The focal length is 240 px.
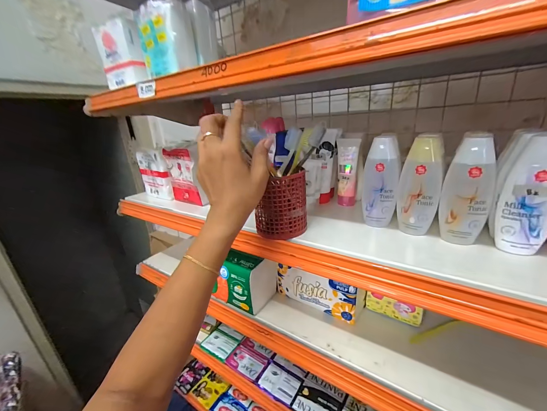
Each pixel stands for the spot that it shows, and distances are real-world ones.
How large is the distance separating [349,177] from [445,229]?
7.20 inches

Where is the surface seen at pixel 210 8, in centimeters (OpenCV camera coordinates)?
(-12.2, -38.2, 46.0)

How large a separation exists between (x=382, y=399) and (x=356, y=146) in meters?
0.403

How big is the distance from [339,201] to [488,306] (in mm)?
276

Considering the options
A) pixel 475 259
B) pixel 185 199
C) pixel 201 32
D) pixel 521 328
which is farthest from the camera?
pixel 185 199

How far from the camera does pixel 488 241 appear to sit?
0.313 metres

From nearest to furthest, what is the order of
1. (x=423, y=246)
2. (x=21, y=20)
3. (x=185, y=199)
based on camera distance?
(x=423, y=246)
(x=185, y=199)
(x=21, y=20)

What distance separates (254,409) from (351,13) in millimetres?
1021

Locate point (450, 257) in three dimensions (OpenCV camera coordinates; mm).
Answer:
(246, 72, 329)

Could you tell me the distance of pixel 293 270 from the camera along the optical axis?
1.598 ft

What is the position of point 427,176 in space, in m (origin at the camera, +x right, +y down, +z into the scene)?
(0.203, -0.038, 0.313)

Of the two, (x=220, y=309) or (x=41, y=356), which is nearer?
(x=220, y=309)

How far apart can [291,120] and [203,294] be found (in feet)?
1.905

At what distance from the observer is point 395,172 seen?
0.347 m

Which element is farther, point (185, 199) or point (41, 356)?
point (41, 356)

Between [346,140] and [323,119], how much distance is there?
0.231 metres

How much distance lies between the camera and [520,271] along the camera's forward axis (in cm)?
29.8

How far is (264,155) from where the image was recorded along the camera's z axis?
0.952 feet

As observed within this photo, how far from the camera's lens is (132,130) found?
1.375 m

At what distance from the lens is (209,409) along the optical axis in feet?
2.591

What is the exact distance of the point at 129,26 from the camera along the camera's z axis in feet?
1.582

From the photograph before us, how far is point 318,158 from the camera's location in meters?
0.473

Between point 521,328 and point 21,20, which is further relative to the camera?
point 21,20
